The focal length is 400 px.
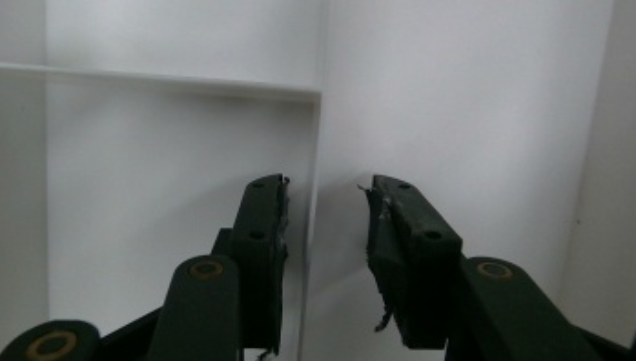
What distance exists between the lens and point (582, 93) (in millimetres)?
116

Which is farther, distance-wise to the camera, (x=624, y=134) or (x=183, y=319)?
(x=624, y=134)

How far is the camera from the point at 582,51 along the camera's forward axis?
11.5 centimetres

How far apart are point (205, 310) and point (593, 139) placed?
0.117m

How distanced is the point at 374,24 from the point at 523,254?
81 mm

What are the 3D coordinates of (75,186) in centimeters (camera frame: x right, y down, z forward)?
(-7.5, 0.2, 11.6)

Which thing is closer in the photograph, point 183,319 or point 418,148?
point 183,319

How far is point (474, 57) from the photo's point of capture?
11.3 centimetres

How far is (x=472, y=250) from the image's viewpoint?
122 mm

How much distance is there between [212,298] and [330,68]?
0.073 m

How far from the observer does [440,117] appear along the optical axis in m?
0.115

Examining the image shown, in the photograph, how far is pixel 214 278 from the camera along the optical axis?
0.217 feet

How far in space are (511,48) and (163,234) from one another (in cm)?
11.6

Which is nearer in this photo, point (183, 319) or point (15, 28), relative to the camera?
point (183, 319)

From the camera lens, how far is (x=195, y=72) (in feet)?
0.353

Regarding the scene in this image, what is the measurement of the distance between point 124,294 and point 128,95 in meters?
0.061

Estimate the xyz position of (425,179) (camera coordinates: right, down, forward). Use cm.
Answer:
(3.1, 0.0, 11.8)

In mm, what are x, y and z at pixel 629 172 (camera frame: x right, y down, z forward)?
(86, -2, 114)

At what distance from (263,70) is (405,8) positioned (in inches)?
1.66

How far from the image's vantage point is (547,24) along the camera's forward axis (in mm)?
113

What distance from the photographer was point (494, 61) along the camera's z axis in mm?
113
